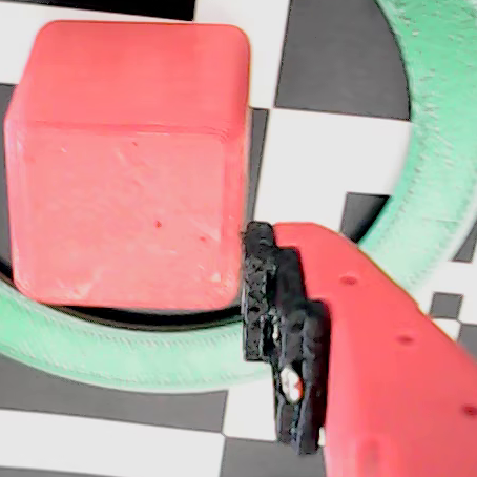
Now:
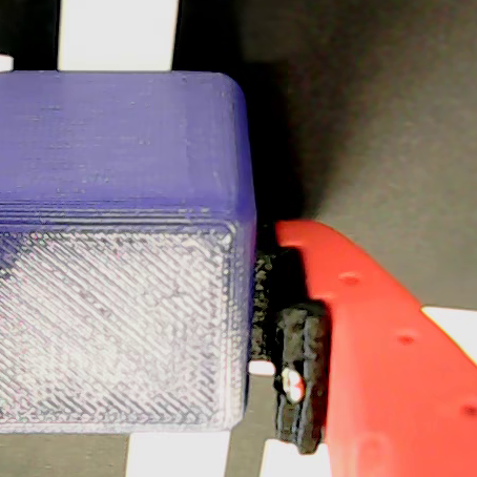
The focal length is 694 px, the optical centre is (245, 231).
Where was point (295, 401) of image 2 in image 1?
moved
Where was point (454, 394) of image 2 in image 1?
moved
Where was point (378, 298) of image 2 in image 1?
moved
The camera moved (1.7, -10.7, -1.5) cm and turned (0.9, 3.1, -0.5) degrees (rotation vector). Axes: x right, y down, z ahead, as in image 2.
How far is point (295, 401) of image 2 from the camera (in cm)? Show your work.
Match in image 1: it moved, so can't triangulate
Depth by eye ≈ 10.5 cm
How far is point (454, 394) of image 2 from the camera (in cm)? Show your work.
Match in image 1: it moved, so can't triangulate
Depth by eye ≈ 8.4 cm
